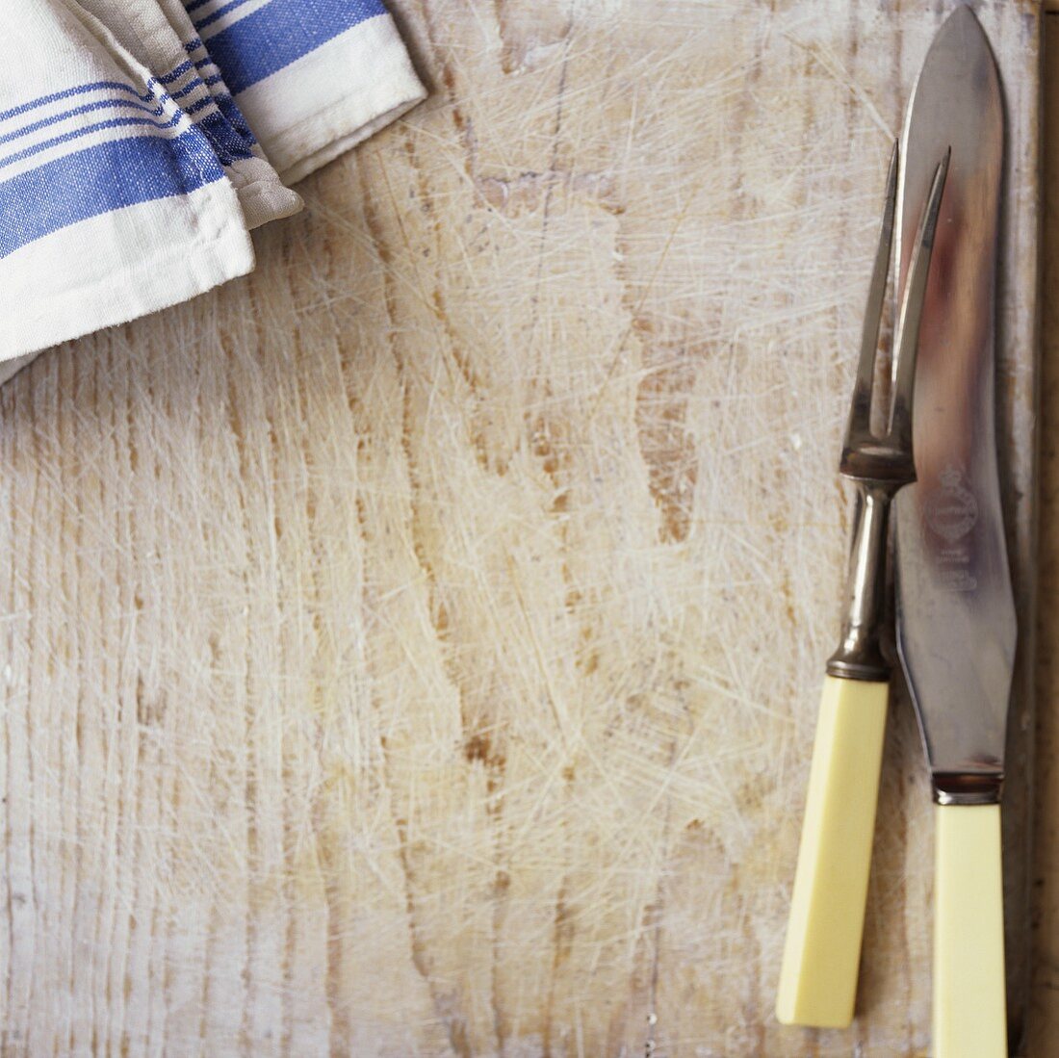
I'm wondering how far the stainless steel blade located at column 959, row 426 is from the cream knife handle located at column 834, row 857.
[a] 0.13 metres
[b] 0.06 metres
[a]
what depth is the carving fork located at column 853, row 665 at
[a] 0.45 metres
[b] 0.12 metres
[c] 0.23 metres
[a]
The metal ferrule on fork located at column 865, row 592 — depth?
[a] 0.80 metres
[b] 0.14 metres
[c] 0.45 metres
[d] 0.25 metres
[c]
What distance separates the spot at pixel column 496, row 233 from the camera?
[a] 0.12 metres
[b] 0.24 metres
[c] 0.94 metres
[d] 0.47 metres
[d]
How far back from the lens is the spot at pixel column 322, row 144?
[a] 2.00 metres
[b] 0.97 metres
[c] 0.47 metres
[c]
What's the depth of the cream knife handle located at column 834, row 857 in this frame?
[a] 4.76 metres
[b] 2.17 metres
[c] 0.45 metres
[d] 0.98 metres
[c]
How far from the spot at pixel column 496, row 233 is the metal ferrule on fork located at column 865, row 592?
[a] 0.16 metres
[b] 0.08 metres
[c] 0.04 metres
[a]
